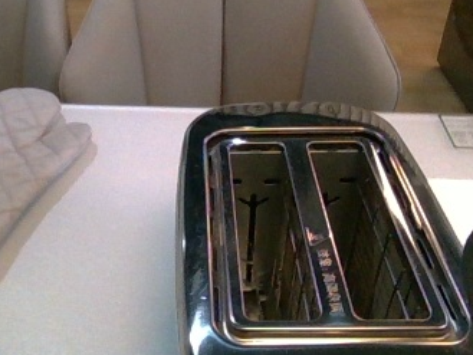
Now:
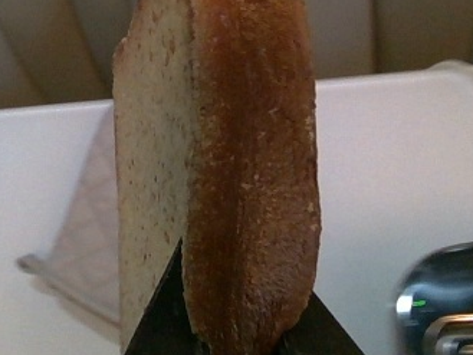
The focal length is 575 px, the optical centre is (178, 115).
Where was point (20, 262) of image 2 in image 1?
out of view
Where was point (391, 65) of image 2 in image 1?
hidden
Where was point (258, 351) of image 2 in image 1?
on the gripper
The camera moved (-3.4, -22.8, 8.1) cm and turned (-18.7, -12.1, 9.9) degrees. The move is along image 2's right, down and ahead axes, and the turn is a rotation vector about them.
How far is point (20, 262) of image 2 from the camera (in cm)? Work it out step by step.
Match in image 1: out of view, so can't triangulate
Depth ≈ 56.9 cm
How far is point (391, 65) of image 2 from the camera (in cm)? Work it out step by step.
Match in image 1: hidden, so can't triangulate
Depth ≈ 79.3 cm
